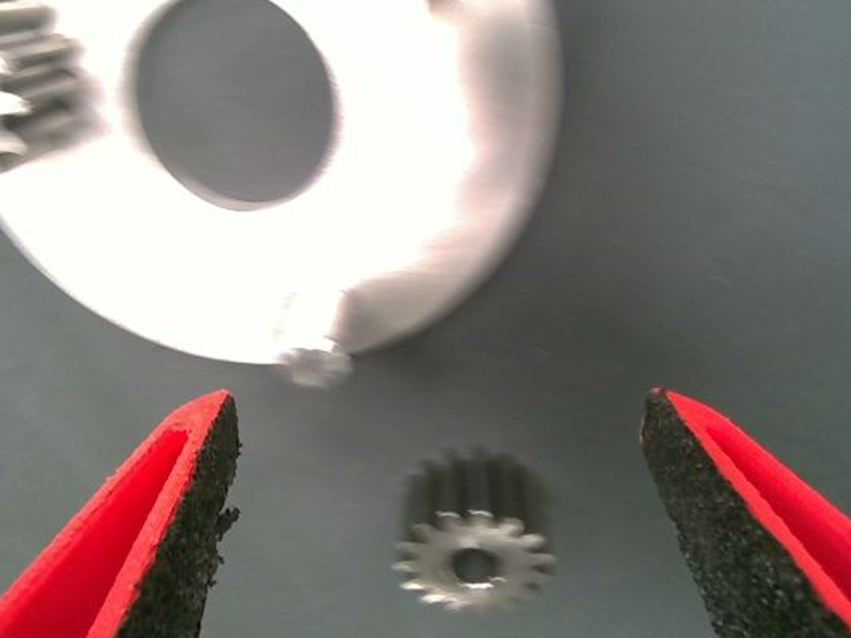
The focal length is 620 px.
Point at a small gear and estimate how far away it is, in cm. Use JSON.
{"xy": [473, 550], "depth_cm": 17.3}
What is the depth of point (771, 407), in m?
0.17
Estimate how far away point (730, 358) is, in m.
0.16
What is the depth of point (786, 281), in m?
0.15
